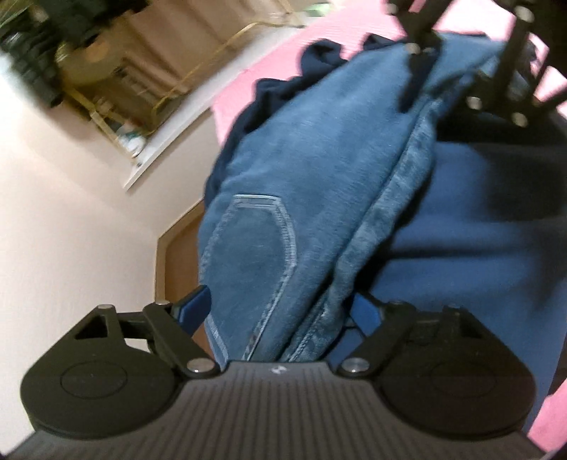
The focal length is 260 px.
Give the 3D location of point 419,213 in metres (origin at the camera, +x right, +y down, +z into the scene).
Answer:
(0.076, -0.013, 0.136)

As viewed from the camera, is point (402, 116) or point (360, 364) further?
point (402, 116)

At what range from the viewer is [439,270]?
4.95 inches

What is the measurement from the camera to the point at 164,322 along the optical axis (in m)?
0.086

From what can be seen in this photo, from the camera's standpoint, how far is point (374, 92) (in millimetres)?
178

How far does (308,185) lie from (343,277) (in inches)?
2.95

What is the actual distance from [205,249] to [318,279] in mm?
162

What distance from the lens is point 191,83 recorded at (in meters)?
1.345

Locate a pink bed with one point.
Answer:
[248, 74]

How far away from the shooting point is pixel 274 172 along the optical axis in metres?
0.219

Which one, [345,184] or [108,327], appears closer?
[108,327]

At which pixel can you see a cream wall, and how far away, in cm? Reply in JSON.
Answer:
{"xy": [71, 212], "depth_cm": 110.6}

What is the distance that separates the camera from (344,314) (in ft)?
0.474

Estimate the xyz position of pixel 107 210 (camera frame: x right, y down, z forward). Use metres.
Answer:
(-1.015, -0.153, 1.275)

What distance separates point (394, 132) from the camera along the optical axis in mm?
153

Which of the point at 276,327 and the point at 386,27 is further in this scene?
the point at 386,27

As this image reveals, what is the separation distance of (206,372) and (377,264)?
11.3 centimetres

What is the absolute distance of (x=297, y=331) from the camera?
0.500 feet

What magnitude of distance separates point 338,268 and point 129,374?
115 millimetres
